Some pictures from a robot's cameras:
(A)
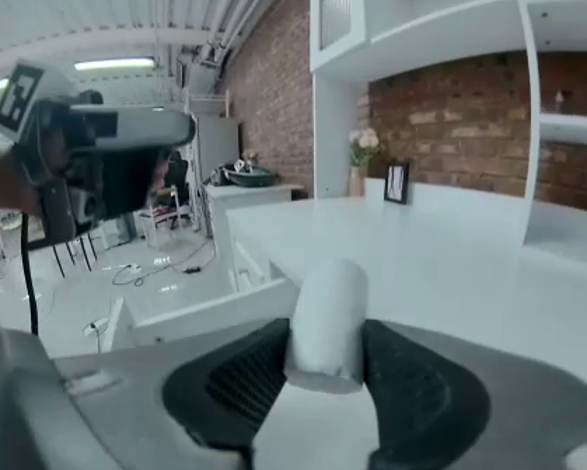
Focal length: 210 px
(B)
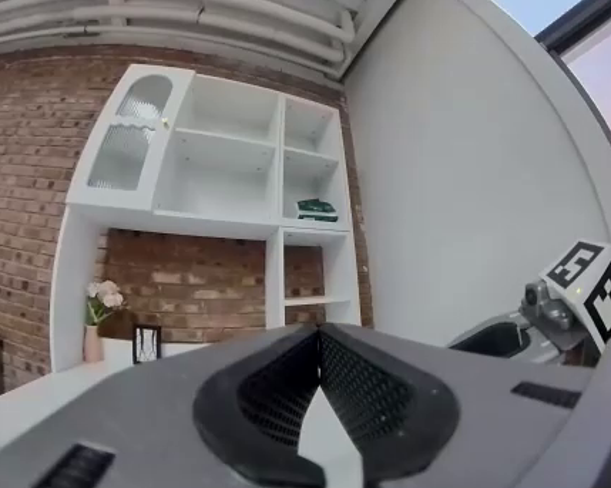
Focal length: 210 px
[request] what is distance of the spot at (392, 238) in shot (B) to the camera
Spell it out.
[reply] one hundred seven centimetres
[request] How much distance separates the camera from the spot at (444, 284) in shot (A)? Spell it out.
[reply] twenty-five centimetres
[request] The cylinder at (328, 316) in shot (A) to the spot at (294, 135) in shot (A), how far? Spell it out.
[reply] one hundred sixty-eight centimetres
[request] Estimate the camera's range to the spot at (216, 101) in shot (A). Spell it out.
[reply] three hundred three centimetres
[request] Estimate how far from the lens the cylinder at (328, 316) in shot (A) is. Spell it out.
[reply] eleven centimetres
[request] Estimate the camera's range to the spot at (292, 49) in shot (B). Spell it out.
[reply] one hundred fourteen centimetres
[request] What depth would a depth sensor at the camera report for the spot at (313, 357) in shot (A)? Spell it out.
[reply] ten centimetres
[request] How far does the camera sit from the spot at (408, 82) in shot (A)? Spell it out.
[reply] sixty-six centimetres
